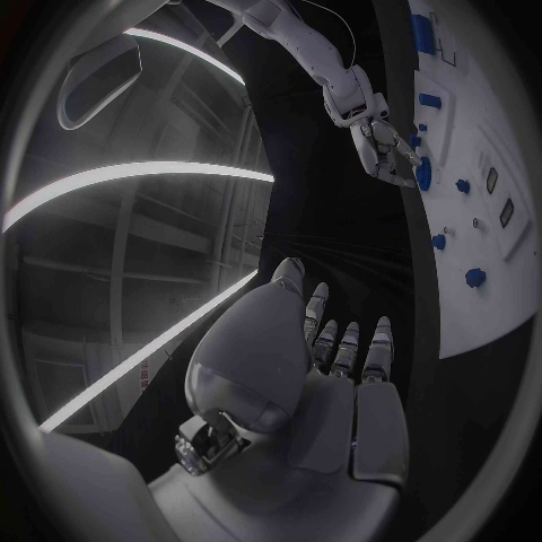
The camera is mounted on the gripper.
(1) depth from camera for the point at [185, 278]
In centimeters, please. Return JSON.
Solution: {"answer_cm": 206.7}
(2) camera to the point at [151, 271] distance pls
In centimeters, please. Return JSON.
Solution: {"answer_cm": 171.6}
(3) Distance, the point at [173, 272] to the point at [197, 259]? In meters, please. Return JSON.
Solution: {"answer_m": 0.407}
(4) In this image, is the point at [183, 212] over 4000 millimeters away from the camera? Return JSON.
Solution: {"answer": false}
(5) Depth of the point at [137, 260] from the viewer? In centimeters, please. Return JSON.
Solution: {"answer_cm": 154.9}
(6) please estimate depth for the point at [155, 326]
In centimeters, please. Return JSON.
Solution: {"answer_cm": 187.7}
